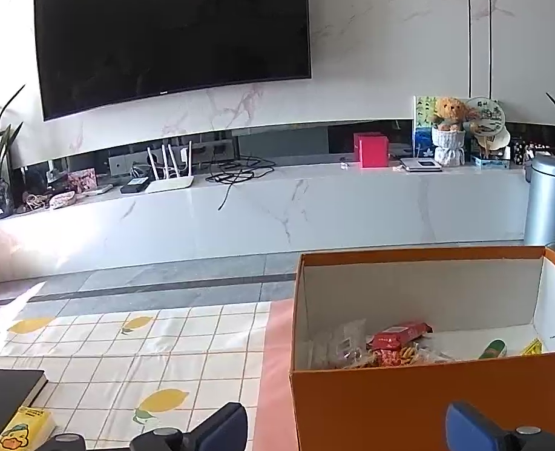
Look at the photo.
How much extra depth does the television at (172, 20) have over the pink mat at (278, 444)?
131 centimetres
Range to the teddy bear at (451, 114)?
177 centimetres
What is the depth value of the spot at pixel (540, 255)?
47 centimetres
What's the camera depth reading for the marble media shelf at (254, 207)?
180 centimetres
Which has more distance from the camera: the spot at pixel (94, 232) or the spot at pixel (479, 283)?
the spot at pixel (94, 232)
